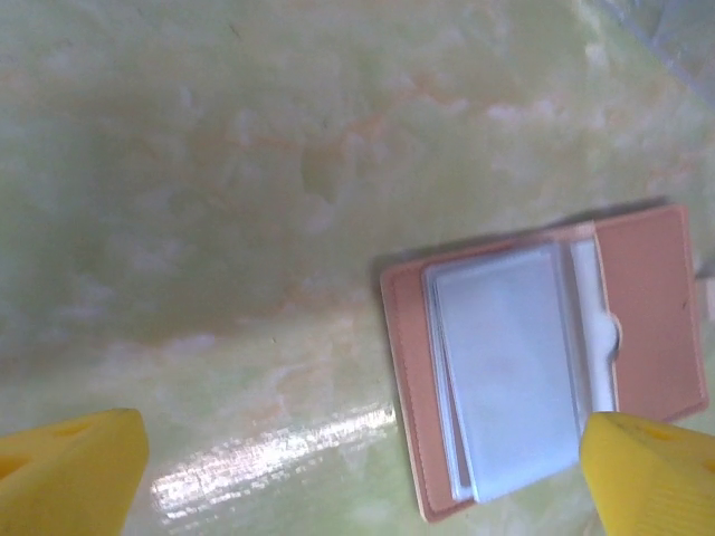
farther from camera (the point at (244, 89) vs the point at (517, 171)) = point at (517, 171)
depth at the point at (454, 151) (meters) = 0.178
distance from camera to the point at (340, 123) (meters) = 0.162
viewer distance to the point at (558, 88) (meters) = 0.193
